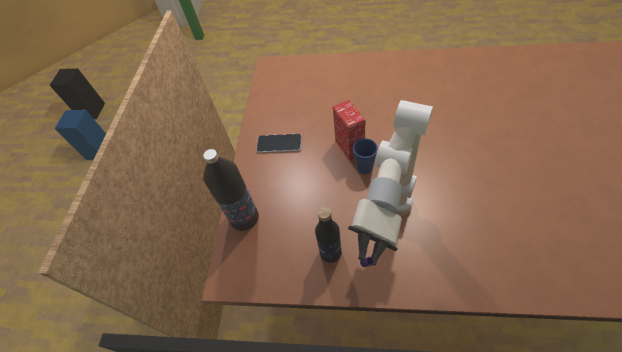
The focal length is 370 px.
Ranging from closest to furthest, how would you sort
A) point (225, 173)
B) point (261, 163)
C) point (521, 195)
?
1. point (225, 173)
2. point (521, 195)
3. point (261, 163)

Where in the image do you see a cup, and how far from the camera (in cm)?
(364, 150), 113.2 cm

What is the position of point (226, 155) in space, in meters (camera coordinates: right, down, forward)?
(-0.449, -0.111, 1.963)

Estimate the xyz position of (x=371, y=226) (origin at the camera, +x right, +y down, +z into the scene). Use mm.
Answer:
(116, 98, 712)

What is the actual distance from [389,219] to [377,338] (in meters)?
1.24

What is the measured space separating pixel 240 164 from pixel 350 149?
1.202 ft

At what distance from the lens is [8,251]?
2244mm

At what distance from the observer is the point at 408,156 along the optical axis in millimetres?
771

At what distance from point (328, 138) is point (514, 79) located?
69.4cm

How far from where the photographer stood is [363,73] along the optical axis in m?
1.40

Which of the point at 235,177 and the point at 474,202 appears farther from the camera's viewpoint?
the point at 474,202

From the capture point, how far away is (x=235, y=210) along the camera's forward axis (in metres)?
0.98

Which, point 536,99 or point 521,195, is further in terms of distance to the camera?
point 536,99

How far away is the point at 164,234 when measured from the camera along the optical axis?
52.63 inches

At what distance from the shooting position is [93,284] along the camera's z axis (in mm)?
977

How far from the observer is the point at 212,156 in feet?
2.78

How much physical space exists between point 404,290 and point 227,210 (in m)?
0.50

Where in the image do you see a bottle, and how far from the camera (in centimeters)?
(328, 236), 87.4 centimeters

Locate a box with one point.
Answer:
[348, 127]

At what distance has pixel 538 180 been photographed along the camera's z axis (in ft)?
3.52
